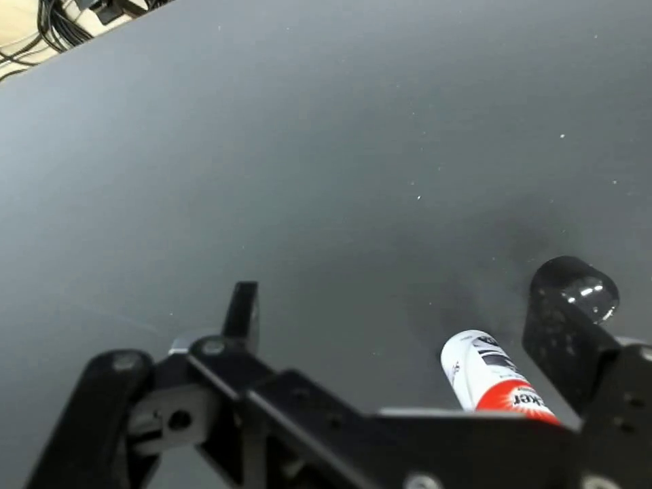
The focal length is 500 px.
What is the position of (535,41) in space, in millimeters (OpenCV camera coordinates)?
(159, -155, 390)

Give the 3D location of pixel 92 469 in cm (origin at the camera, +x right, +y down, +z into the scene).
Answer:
(-3.7, 3.6, 7.7)

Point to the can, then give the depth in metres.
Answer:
[479, 374], 0.386 metres

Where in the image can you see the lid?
(574, 288)

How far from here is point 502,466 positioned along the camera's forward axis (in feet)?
0.279

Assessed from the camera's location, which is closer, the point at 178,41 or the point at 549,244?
the point at 178,41

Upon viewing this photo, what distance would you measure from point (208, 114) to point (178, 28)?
0.067 m

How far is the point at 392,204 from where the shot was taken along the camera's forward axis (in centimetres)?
41.9

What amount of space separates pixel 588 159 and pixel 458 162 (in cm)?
10.4

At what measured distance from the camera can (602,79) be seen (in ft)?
1.309

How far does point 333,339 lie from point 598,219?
24.6 cm

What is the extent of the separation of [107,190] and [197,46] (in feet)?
0.458

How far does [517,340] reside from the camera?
0.456 meters

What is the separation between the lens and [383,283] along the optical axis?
1.436 feet

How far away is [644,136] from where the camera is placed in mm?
411

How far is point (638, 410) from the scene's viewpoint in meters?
0.092

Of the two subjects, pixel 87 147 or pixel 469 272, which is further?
pixel 469 272

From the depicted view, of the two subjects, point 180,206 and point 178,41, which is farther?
point 180,206

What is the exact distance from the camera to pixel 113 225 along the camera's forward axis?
418mm
